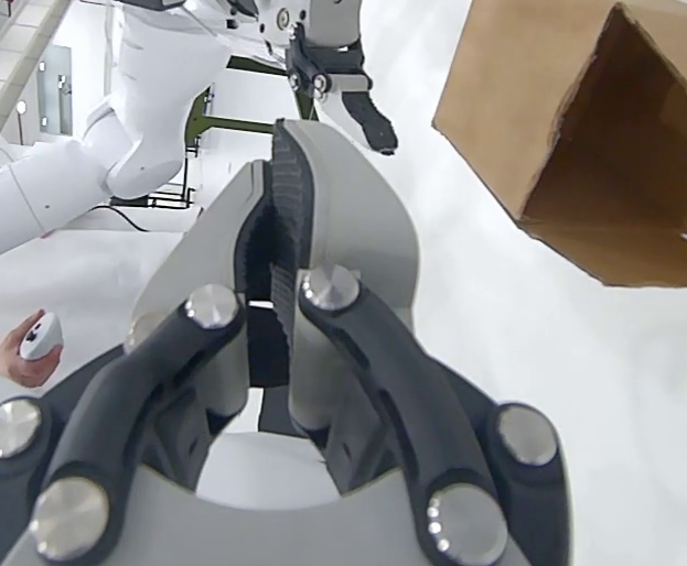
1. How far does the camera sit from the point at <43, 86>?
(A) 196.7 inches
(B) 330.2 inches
A
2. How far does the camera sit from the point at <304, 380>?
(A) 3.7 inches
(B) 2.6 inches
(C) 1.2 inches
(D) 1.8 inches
A
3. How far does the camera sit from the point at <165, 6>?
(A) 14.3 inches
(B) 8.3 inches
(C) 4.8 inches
B
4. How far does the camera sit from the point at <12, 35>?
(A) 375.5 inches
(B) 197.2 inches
B
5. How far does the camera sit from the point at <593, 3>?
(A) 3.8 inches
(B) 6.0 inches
B
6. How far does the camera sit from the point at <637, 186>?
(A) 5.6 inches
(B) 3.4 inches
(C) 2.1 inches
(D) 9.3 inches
D
